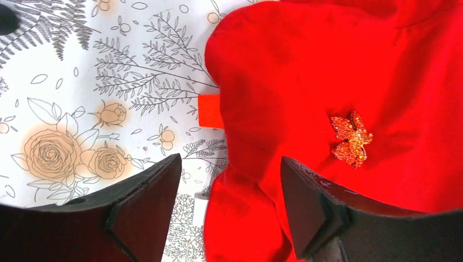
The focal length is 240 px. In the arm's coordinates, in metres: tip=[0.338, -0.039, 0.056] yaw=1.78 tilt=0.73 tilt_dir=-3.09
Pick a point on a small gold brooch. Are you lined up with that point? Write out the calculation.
Small gold brooch: at (349, 152)
Where the gripper would land if it went straight down: (222, 147)
Gap right in the picture ≈ 0.100 m
Gap up in the picture ≈ -0.002 m
Picture right, in the arm's axes = (cos(yaw), sin(yaw)) = (cos(1.78), sin(1.78)) = (-0.208, 0.978)
Picture up, in the arm's axes = (-sin(yaw), cos(yaw)) = (-0.978, -0.208)
Move = gap right × picture right + gap up × picture up = 0.100 × (-0.208, 0.978) + (-0.002) × (-0.978, -0.208) = (-0.019, 0.098) m
Target = tip + move = (0.338, -0.039) + (-0.019, 0.098) = (0.319, 0.059) m
Distance to move = √((-0.019)² + 0.098²) = 0.100 m
Lined up (within 0.02 m)? 0.100 ≥ 0.02, so no
